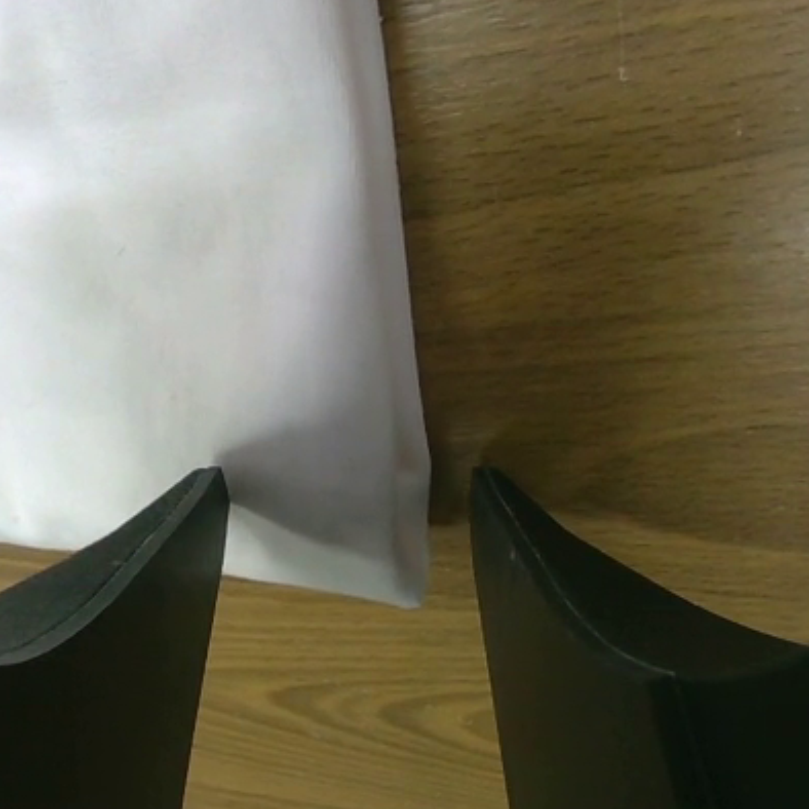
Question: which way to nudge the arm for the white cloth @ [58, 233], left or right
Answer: Left

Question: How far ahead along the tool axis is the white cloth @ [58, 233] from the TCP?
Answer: About 0.033 m

